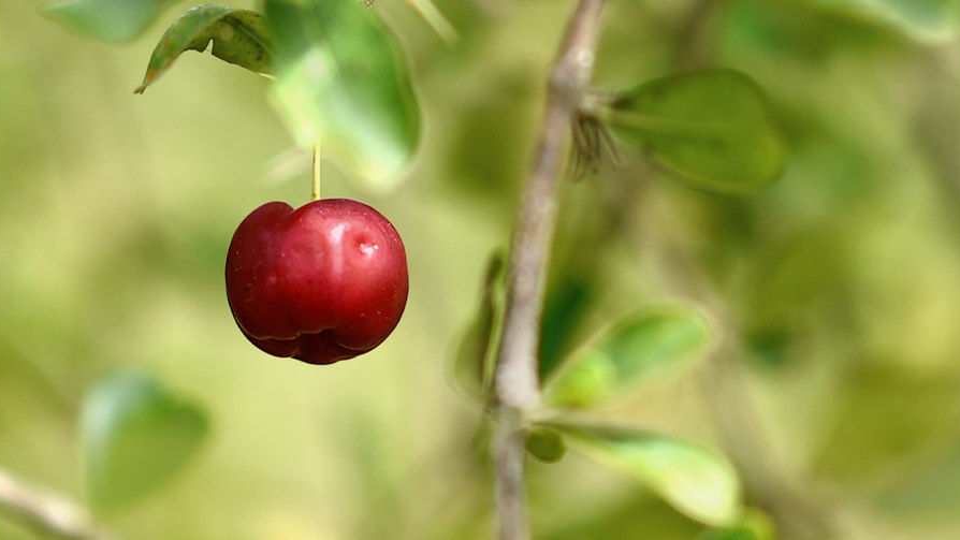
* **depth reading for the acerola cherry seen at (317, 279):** 0.192 m.
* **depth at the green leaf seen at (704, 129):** 0.223 m.
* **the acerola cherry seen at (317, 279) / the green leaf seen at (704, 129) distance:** 0.060 m.
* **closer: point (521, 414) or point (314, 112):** Point (314, 112).
